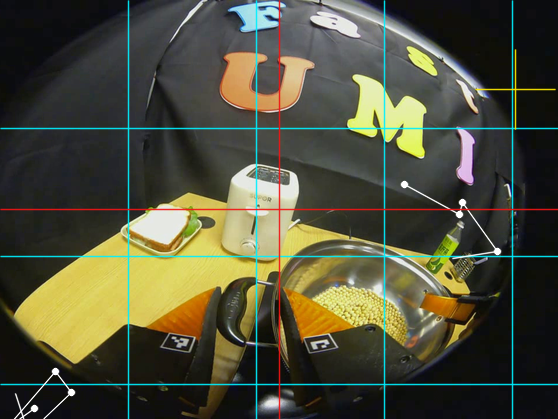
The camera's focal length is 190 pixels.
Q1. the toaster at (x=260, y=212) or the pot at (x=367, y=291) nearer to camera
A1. The pot

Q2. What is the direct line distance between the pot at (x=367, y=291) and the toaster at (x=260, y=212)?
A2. ~220 millimetres

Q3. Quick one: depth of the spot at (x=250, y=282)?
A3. ~136 millimetres

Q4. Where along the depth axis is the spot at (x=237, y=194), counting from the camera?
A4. ~297 millimetres

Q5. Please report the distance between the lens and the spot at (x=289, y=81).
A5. ~475 millimetres

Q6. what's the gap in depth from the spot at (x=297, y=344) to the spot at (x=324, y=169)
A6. ~509 millimetres

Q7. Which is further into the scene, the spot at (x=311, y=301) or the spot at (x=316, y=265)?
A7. The spot at (x=316, y=265)

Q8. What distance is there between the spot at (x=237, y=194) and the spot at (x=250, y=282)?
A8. ~192 millimetres

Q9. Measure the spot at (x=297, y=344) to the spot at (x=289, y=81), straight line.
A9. ~684 millimetres

